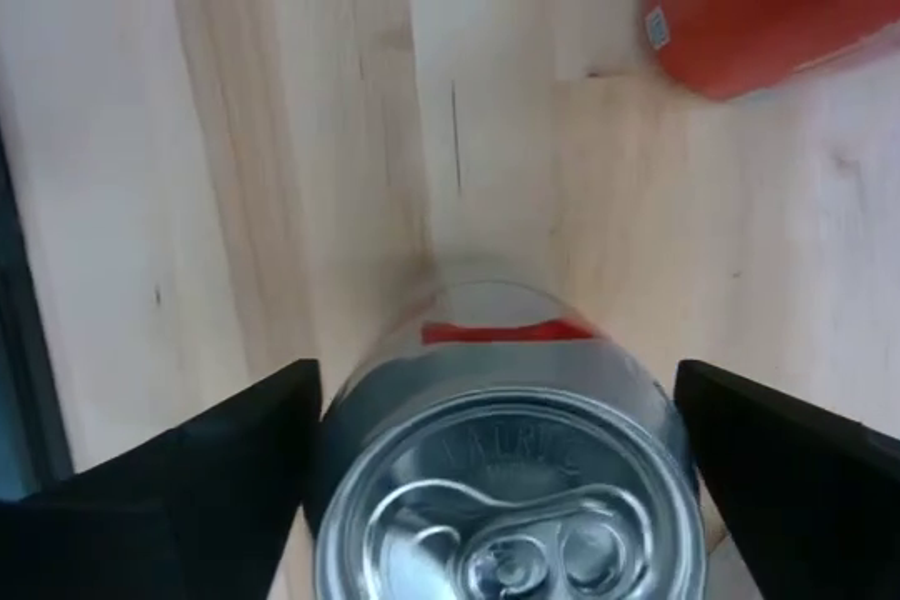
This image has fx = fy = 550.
* **the silver can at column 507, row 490 distance (gripper tips):** 4 cm
